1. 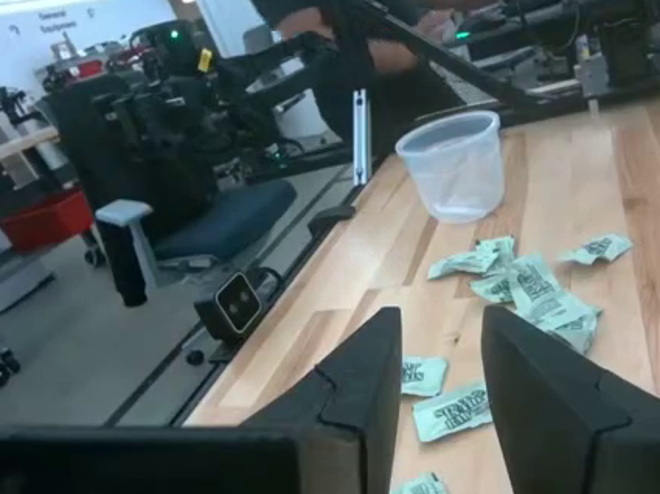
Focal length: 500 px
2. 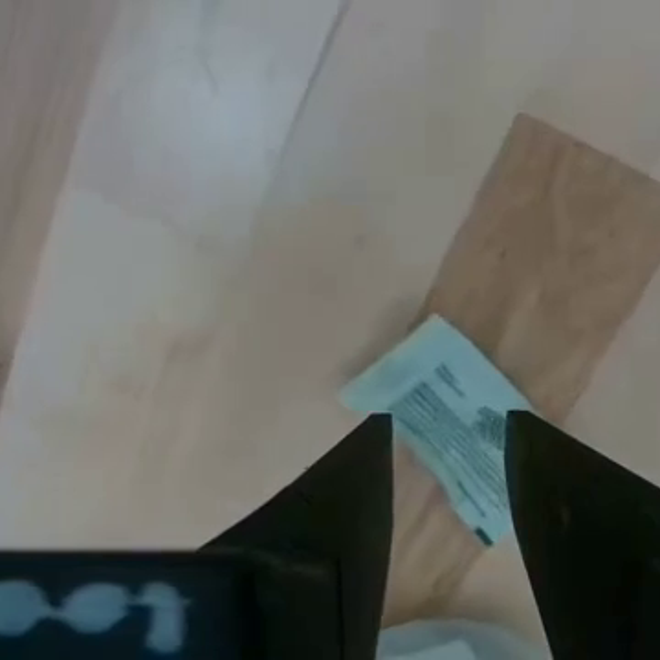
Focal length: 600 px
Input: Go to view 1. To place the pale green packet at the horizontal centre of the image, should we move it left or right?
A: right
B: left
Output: B
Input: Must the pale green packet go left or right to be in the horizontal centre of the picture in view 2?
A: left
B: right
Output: A
